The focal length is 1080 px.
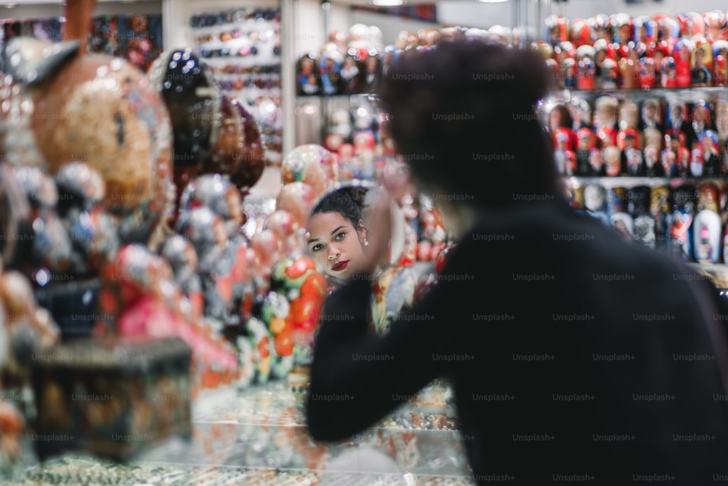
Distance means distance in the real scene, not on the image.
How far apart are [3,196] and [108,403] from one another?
0.92 ft

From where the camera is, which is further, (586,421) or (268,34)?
(268,34)

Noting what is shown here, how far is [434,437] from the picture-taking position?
1.82 m

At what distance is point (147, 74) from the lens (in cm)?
157

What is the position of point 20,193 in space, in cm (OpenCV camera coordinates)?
(-41, -6, 129)

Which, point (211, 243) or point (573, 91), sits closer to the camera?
point (211, 243)

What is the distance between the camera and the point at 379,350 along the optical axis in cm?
113

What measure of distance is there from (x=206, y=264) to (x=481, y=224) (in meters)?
0.55

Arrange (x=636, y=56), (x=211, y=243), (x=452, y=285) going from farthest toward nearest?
(x=636, y=56) > (x=211, y=243) > (x=452, y=285)

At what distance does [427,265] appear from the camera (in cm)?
208

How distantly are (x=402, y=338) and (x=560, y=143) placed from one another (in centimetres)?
440

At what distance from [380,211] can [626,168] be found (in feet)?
14.2

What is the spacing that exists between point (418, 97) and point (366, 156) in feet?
14.1

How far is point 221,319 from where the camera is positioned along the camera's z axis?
158cm

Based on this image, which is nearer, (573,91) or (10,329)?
(10,329)

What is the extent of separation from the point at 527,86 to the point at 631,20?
14.4 ft

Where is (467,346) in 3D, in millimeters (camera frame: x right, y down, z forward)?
(108, 108, 1127)

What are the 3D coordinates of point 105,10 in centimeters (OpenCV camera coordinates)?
(-47, -42, 197)

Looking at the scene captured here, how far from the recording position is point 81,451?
135 cm

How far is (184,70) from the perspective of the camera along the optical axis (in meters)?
1.59

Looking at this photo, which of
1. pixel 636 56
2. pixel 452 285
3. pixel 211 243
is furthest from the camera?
pixel 636 56

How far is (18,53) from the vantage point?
1378 millimetres

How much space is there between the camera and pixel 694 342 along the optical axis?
1.13m
